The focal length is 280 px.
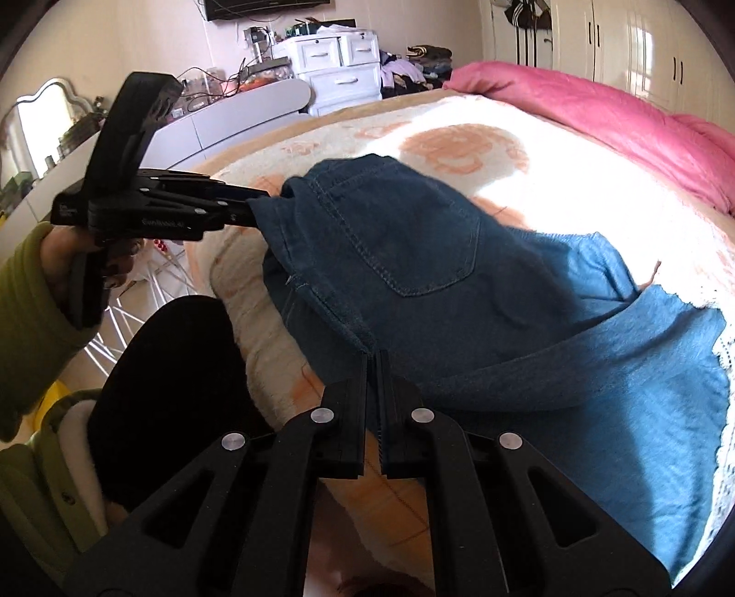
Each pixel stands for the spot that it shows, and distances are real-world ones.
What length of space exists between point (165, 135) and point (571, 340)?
1343 mm

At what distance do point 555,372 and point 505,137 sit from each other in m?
0.468

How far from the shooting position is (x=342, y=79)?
4.046ft

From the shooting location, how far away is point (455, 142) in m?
0.398

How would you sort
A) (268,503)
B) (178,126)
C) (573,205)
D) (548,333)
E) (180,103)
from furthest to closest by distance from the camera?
(180,103) > (178,126) > (573,205) > (548,333) > (268,503)

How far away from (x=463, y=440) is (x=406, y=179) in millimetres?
210

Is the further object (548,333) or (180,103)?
(180,103)

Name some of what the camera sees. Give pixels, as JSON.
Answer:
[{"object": "legs", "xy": [643, 368]}]

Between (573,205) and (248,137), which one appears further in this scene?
(248,137)

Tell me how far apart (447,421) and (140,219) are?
0.583 ft

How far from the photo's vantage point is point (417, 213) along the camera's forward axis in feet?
0.692

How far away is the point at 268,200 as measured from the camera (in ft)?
0.633

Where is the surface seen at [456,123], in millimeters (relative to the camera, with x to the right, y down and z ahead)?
(180, -343, 478)

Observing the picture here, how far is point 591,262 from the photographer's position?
176mm

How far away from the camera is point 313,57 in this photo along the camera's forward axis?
107.2 cm

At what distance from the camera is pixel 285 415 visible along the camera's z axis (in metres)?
0.169

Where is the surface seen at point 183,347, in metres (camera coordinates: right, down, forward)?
(-0.154, 0.046, 0.197)

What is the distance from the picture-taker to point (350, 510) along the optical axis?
126 mm
